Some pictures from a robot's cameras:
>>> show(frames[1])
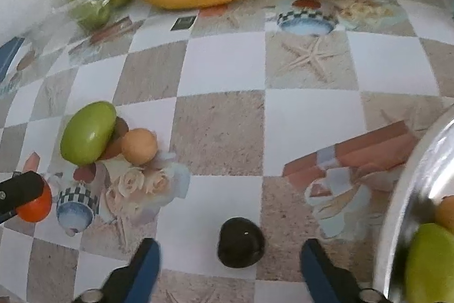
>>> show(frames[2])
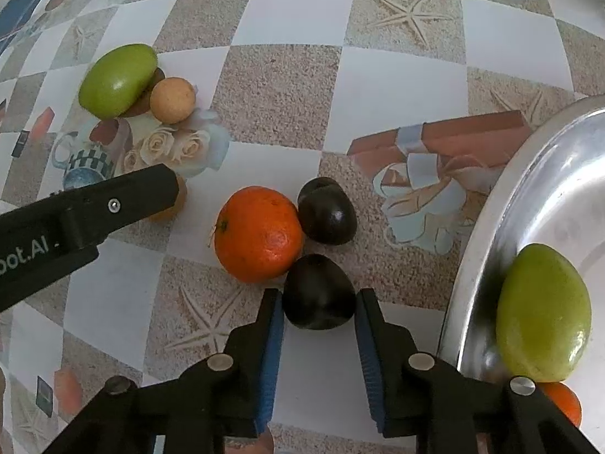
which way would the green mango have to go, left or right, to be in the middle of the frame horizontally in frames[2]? left
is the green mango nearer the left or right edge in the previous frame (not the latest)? left
